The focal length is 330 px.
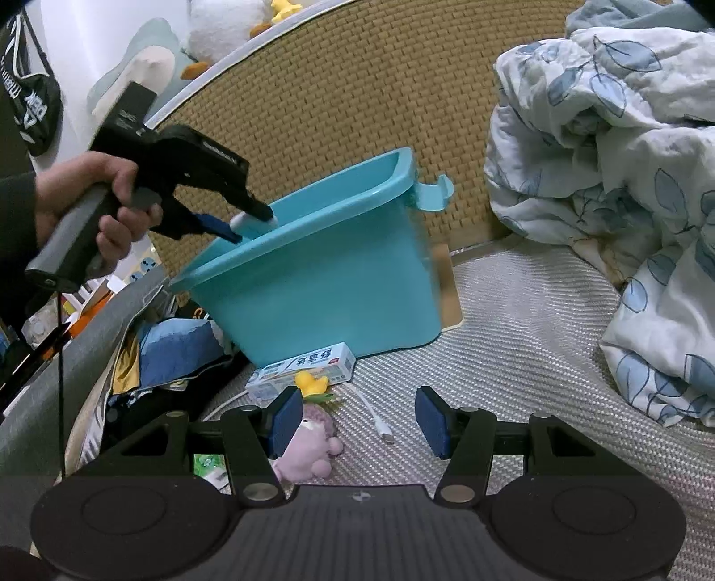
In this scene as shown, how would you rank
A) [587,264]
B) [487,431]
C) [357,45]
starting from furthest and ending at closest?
1. [357,45]
2. [587,264]
3. [487,431]

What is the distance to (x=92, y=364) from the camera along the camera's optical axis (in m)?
0.376

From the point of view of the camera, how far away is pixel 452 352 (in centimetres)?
28.4

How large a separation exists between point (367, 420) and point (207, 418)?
0.707 feet

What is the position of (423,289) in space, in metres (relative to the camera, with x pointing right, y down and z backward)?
(0.056, -0.024, -0.281)

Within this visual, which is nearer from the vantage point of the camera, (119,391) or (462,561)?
(462,561)

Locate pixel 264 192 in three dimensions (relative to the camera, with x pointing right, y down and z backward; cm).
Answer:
(-14.7, -19.8, -48.8)

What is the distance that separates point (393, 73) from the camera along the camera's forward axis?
1.225ft

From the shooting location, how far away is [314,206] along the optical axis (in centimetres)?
39.6

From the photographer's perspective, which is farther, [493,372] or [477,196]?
[477,196]

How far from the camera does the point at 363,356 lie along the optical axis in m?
0.329

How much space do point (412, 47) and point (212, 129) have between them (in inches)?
13.26

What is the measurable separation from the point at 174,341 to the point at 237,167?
301mm

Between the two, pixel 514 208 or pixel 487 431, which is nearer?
pixel 487 431

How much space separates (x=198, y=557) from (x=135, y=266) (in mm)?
770

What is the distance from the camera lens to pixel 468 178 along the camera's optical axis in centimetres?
41.1

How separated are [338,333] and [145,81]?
2.096 feet

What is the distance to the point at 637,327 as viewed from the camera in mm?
159

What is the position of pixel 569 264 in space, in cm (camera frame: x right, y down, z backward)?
(20.4, -5.1, -27.2)

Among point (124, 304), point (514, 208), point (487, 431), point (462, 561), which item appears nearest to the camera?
point (462, 561)

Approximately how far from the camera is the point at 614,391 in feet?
0.532

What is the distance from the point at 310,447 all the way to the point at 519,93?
13.54 inches

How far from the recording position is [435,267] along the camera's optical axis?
40.1 cm
